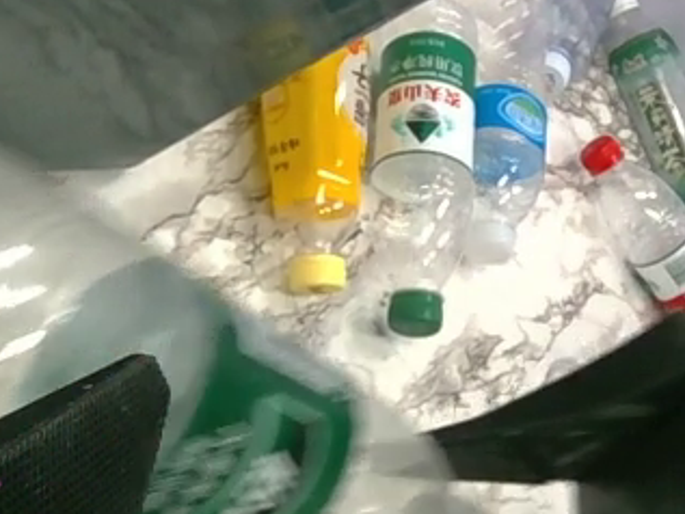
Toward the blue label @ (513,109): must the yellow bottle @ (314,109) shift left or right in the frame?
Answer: right
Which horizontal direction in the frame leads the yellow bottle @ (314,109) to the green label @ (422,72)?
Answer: right
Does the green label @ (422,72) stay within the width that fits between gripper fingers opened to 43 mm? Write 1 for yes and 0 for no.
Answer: 0
